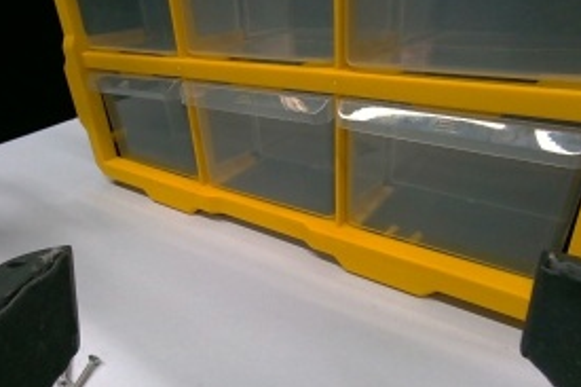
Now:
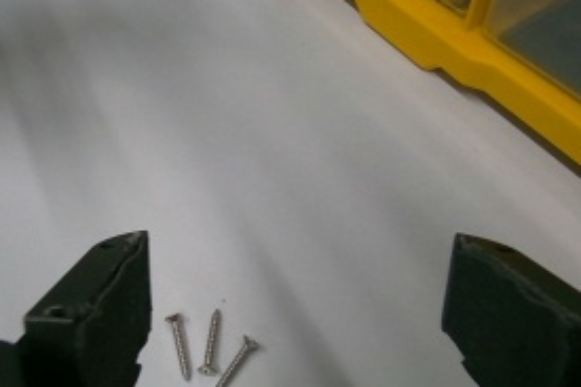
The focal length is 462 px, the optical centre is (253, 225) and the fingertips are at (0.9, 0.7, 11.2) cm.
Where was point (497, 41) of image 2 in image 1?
[221, 186]
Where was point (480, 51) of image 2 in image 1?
[212, 192]
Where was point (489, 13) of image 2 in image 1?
[209, 174]
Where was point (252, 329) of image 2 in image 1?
[95, 355]
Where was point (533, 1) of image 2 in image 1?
[235, 168]
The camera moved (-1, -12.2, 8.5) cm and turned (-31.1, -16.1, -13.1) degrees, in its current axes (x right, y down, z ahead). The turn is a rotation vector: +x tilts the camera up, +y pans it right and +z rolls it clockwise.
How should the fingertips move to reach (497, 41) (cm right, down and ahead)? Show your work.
Same point in image 1: (221, 186)
Lens distortion: small
With the camera's turn undone = (221, 186) rotated by (31.1, 16.1, 13.1) degrees = (410, -106)
Parallax in y = -106 - 41 = -147 px
Pixels from centre = -106 - 225 = -331 px
Depth = (focal length · move down - pixels from centre · move ahead) / parallax = (462 · (-12.2) - (-331) · 8.5) / (-147) = (-5636.4 - (-2813.5)) / (-147) = -2822.9 / (-147) = 19.2 cm
Right of the camera ≈ 10.2 cm
Down from the camera ≈ -7.8 cm
From the fingertips = (right, down, depth) - fingertips = (10.2, -7.8, 19.2) - (0.9, 0.7, 11.2) = (9.3, -8.5, 8.0) cm
Is that point where the fingertips would close? no
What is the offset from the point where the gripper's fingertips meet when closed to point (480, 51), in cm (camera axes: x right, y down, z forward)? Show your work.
Same point in image 1: (212, 192)
Lens distortion: small
With the camera's turn undone = (212, 192) rotated by (31.1, 16.1, 13.1) degrees = (396, -98)
Parallax in y = -98 - 51 = -149 px
Pixels from centre = -98 - 225 = -323 px
Depth = (focal length · move down - pixels from centre · move ahead) / parallax = (462 · (-12.2) - (-323) · 8.5) / (-149) = (-5636.4 - (-2745.5)) / (-149) = -2890.9 / (-149) = 19.4 cm
Right of the camera = (x - centre x) · depth / focal length = (480 - 253) · 19.4 / 462 = 9.5 cm
Down from the camera = (y - centre y) · depth / focal length = (51 - 225) · 19.4 / 462 = -7.3 cm
From the fingertips = (right, down, depth) - fingertips = (9.5, -7.3, 19.4) - (0.9, 0.7, 11.2) = (8.6, -8.0, 8.2) cm
Is that point where the fingertips would close? no
